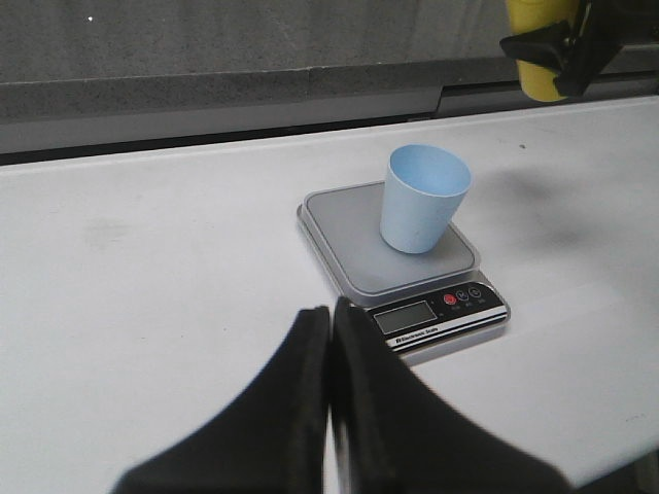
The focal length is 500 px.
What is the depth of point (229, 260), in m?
0.493
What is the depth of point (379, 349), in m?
0.100
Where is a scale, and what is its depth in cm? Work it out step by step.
Pixel: (434, 306)
Endpoints: (333, 190), (475, 343)
Size in the image = √((475 − 333)² + (343 − 190)²) = 209 px
Real size ≈ 20.7 cm
Depth = focal length × real size / size in the image = 500 × 20.7 / 209 = 49.5 cm
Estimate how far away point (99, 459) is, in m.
0.344
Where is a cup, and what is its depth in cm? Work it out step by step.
Pixel: (428, 180)
Endpoints: (413, 253), (435, 147)
Size in the image = √((435 − 413)² + (253 − 147)²) = 108 px
Real size ≈ 10.0 cm
Depth = focal length × real size / size in the image = 500 × 10.0 / 108 = 46.3 cm
